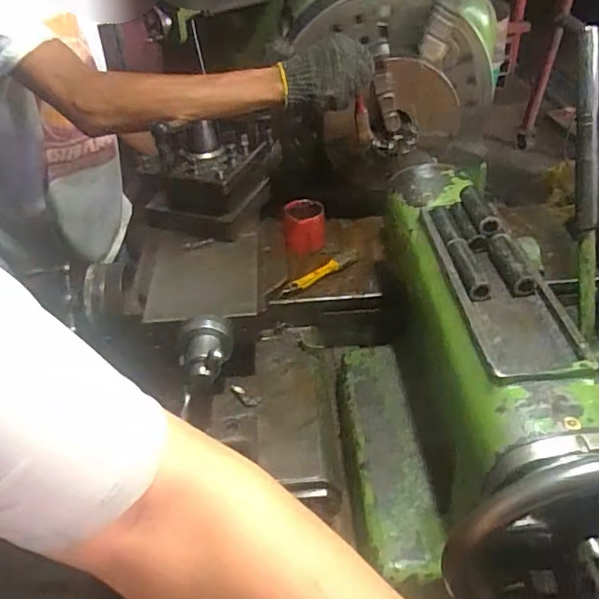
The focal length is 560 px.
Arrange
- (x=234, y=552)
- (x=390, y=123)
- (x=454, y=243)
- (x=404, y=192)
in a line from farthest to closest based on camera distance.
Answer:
(x=390, y=123), (x=404, y=192), (x=454, y=243), (x=234, y=552)

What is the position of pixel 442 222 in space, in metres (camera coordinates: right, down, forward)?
(0.147, -0.080, 0.575)

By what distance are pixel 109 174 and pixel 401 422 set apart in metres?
0.77

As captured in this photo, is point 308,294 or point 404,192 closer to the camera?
point 404,192

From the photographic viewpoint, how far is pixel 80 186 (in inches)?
41.29

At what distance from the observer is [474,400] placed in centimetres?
43.6

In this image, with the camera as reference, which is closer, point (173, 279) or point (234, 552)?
point (234, 552)

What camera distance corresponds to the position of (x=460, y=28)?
93.3 centimetres

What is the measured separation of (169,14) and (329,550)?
2.69m

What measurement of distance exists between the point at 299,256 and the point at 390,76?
350 millimetres

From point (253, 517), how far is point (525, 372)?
0.24 m

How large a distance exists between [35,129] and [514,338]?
788 millimetres

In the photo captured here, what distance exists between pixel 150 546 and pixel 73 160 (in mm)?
910

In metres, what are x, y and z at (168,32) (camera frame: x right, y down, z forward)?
(-0.586, -1.194, 2.483)

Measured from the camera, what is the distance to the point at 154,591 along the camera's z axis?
11.64 inches

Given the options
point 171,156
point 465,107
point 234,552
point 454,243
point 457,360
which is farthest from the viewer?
point 465,107

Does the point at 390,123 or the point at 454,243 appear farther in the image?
the point at 390,123

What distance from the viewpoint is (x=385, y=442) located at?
627mm

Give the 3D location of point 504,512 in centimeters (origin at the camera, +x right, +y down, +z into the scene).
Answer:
(12.2, 12.7, 33.8)

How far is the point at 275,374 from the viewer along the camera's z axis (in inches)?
29.99

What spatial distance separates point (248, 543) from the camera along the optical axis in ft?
0.94

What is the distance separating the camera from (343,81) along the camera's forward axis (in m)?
0.72

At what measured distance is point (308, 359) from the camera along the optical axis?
78.1 cm
